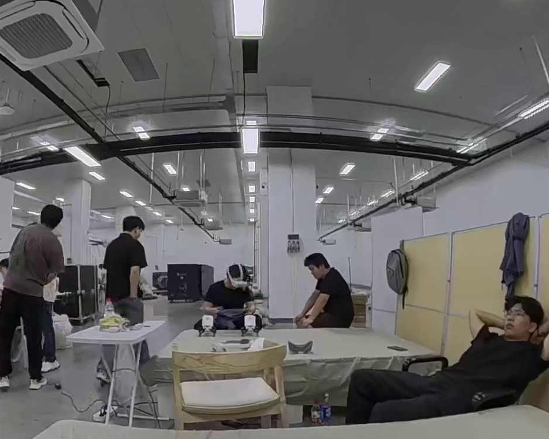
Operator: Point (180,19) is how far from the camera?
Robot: 197.8in
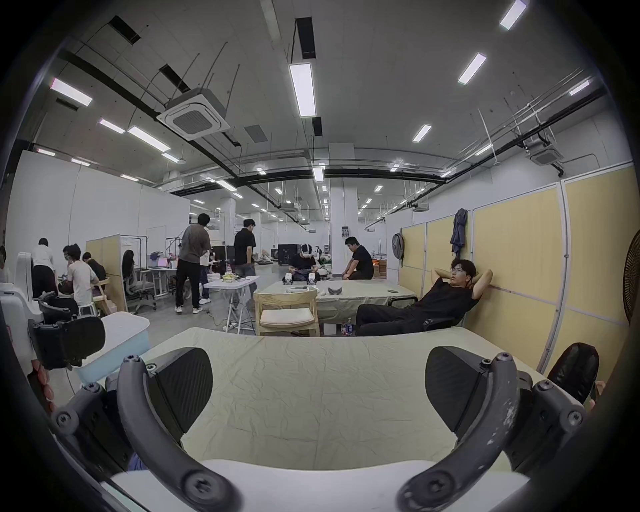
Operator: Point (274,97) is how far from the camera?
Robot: 155.3in
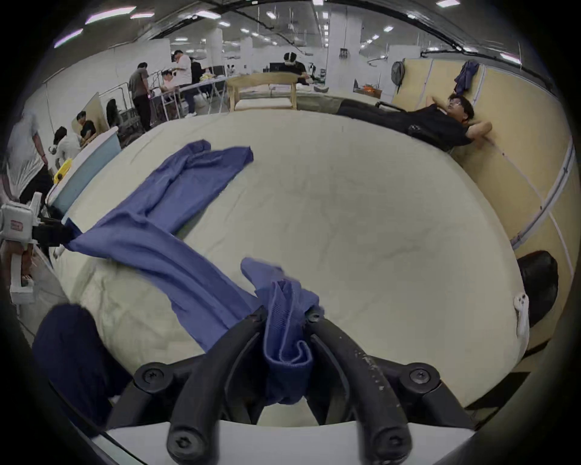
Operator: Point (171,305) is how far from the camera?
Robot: 7.5in
